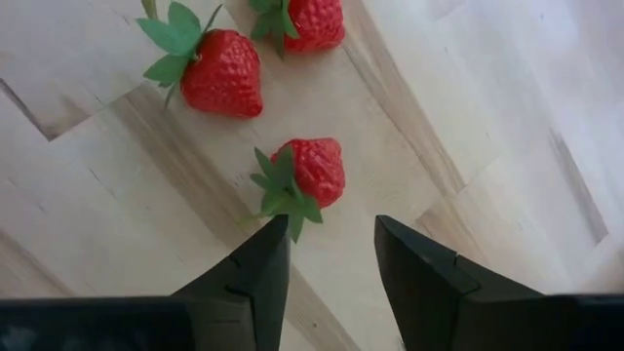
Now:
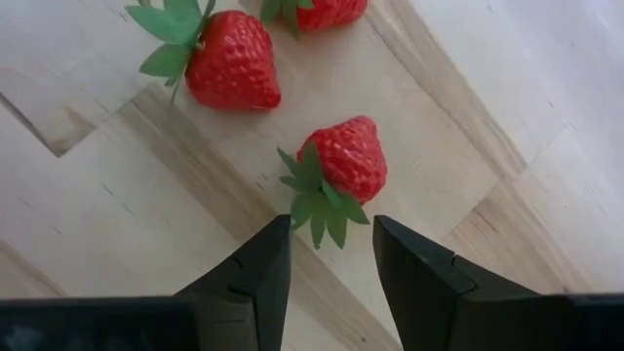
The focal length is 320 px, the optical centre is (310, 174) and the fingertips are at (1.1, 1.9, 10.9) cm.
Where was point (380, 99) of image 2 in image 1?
[348, 118]
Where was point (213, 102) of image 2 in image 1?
[202, 108]
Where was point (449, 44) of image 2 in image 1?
[410, 76]
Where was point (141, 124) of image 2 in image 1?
[132, 117]
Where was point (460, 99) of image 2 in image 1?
[415, 124]
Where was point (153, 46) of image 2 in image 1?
[155, 54]
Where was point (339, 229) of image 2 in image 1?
[298, 227]
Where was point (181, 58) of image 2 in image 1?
[180, 67]
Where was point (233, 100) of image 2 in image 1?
[221, 108]
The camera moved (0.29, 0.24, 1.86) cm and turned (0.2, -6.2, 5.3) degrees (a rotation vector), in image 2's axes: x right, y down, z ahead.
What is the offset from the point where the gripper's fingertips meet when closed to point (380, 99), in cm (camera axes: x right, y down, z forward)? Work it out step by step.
Same point in image 1: (348, 118)
Lens distortion: small
With the camera's turn undone = (348, 118) rotated by (-0.2, 6.2, -5.3) degrees = (378, 113)
Shift in y = 113 - 99 = 14 px
Pixels from centre = 113 - 174 = -61 px
Depth = (focal length · move down - pixels from centre · move ahead) / shift = (320 · 0.24 - (-61) · 1.86) / 14 = (76.8 - (-113.46)) / 14 = 190.26 / 14 = 13.6 cm
Right of the camera = (x - centre x) · depth / focal length = (380 - 310) · 13.6 / 320 = 3.0 cm
Down from the camera = (y - centre y) · depth / focal length = (99 - 174) · 13.6 / 320 = -3.2 cm
Offset = (right, down, depth) - fingertips = (3.0, -3.2, 13.6) - (1.1, 1.9, 10.9) = (1.9, -5.1, 2.7) cm
Would the fingertips close on that exact spot? no
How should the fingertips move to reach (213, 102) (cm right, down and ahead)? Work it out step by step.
Same point in image 1: (202, 108)
Lens distortion: small
With the camera's turn undone = (202, 108) rotated by (-0.2, 6.2, -5.3) degrees = (234, 120)
Shift in x = 234 - 213 = 21 px
Pixels from centre = 234 - 310 = -76 px
Depth = (focal length · move right - pixels from centre · move ahead) / shift = (320 · 0.29 - (-76) · 1.86) / 21 = (92.8 - (-141.36)) / 21 = 234.16 / 21 = 11.2 cm
Right of the camera = (x - centre x) · depth / focal length = (213 - 310) · 11.2 / 320 = -3.4 cm
Down from the camera = (y - centre y) · depth / focal length = (102 - 174) · 11.2 / 320 = -2.5 cm
Offset = (right, down, depth) - fingertips = (-3.4, -2.5, 11.2) - (1.1, 1.9, 10.9) = (-4.5, -4.4, 0.3) cm
Would the fingertips close on that exact spot? no
